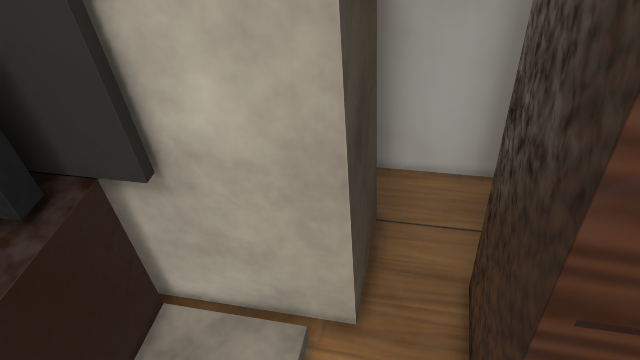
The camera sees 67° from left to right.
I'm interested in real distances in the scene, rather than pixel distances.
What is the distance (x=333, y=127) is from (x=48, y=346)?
585 millimetres

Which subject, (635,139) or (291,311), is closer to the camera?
(635,139)

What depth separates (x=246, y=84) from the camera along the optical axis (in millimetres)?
715

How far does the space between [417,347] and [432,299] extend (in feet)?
0.43

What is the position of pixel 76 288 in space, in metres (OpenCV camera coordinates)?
(-0.425, 0.189, 0.840)

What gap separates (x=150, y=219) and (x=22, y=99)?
0.34 m

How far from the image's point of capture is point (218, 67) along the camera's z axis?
2.314 feet

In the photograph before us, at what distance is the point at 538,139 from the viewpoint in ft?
1.87

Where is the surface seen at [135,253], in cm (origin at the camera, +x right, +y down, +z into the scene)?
(-38.5, 15.3, 100.6)

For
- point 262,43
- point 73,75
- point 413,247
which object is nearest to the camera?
point 262,43

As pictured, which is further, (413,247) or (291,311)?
(413,247)

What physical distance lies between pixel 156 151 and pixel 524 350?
25.84 inches

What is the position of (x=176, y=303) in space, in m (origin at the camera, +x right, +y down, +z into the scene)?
(-0.356, 0.306, 1.194)

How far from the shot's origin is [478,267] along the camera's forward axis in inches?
39.96

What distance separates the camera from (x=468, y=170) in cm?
143.4

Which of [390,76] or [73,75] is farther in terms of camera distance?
[390,76]

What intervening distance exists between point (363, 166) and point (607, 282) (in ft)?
1.92

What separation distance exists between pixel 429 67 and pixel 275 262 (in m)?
0.63

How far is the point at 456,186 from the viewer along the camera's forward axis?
141.5 cm

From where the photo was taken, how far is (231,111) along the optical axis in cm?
75.7

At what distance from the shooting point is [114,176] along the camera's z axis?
33.58 inches

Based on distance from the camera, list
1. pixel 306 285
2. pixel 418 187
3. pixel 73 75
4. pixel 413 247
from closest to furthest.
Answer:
pixel 73 75 → pixel 306 285 → pixel 413 247 → pixel 418 187

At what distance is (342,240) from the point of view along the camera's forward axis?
35.98 inches
